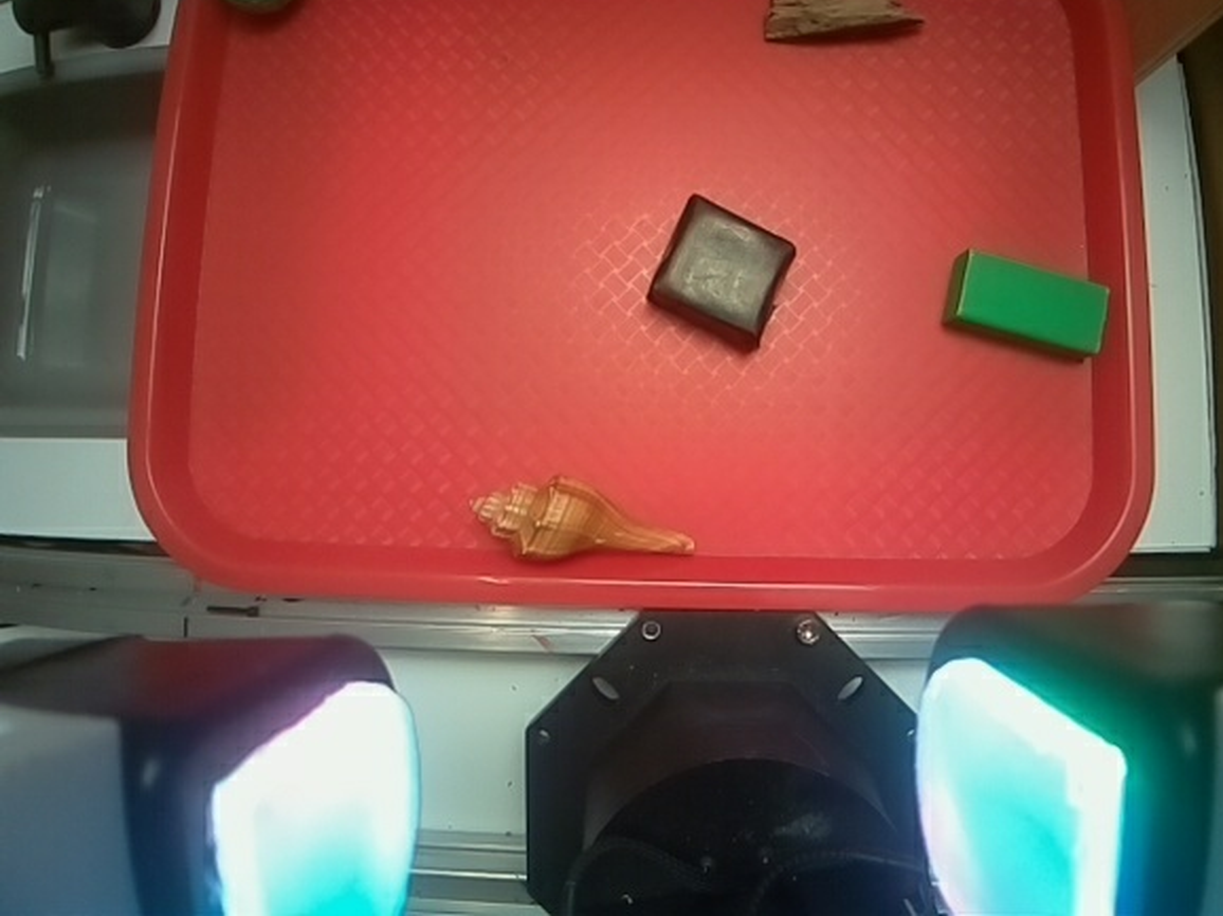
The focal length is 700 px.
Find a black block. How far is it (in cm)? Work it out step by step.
Pixel: (720, 271)
Endpoints: (669, 247), (773, 299)
Apparent size = √((773 − 669)² + (299 − 247)²) = 116 px
Actual size ≈ 4.5 cm
Distance from the camera = focal length × actual size ÷ apparent size = 700 × 4.5 ÷ 116 = 27.2 cm
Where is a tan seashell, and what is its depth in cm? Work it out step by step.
Pixel: (568, 519)
Endpoints: (580, 486), (584, 553)
Apparent size = √((584 − 580)² + (553 − 486)²) = 67 px
Actual size ≈ 2.6 cm
Distance from the camera = focal length × actual size ÷ apparent size = 700 × 2.6 ÷ 67 = 27.2 cm
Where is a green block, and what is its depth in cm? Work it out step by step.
Pixel: (1027, 305)
Endpoints: (951, 285), (1105, 324)
Apparent size = √((1105 − 951)² + (324 − 285)²) = 159 px
Actual size ≈ 6.4 cm
Distance from the camera = focal length × actual size ÷ apparent size = 700 × 6.4 ÷ 159 = 28.2 cm
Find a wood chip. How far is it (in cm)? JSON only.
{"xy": [841, 11], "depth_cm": 29.0}
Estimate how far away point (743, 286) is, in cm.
27.0
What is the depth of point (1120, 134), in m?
0.275
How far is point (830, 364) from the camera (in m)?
0.283
